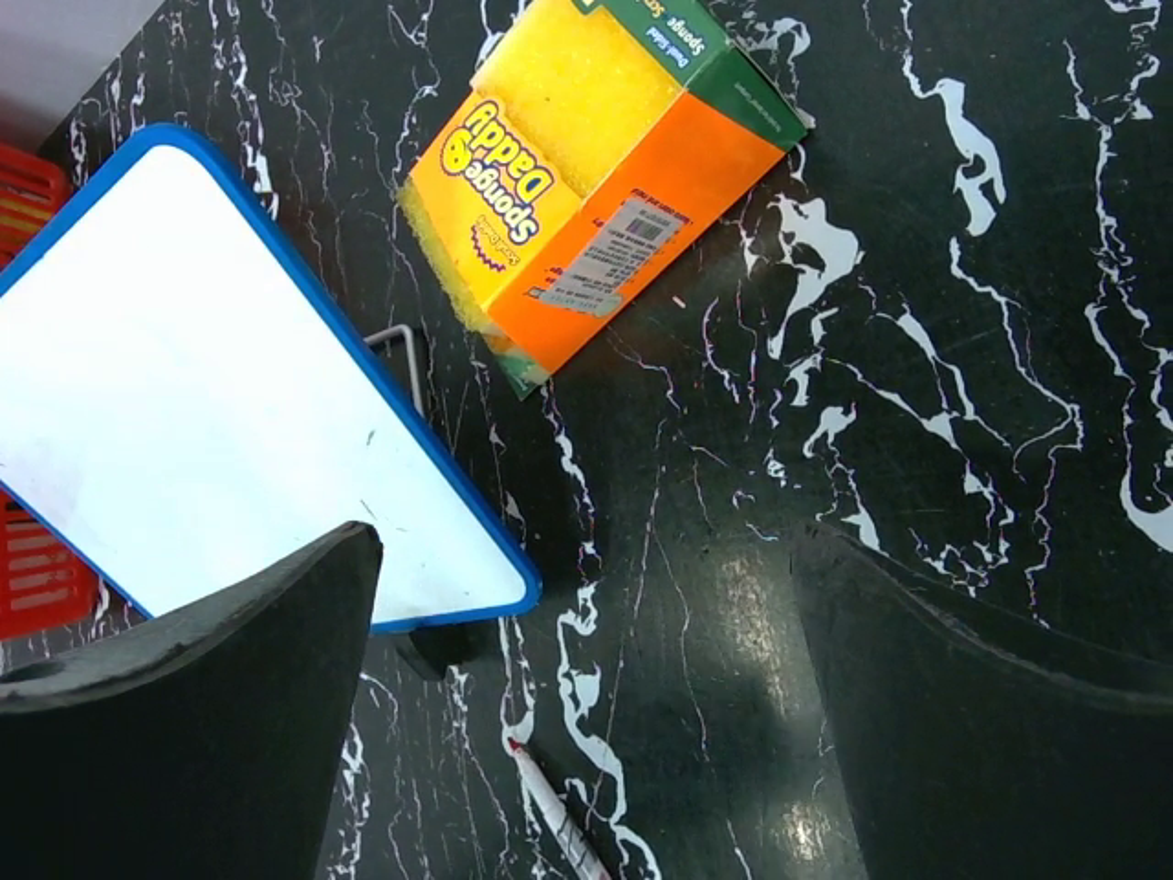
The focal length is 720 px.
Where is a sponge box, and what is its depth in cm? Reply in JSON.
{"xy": [605, 184], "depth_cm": 22.1}
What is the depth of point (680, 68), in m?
0.204
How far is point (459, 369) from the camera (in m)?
0.348
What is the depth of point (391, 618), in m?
0.334
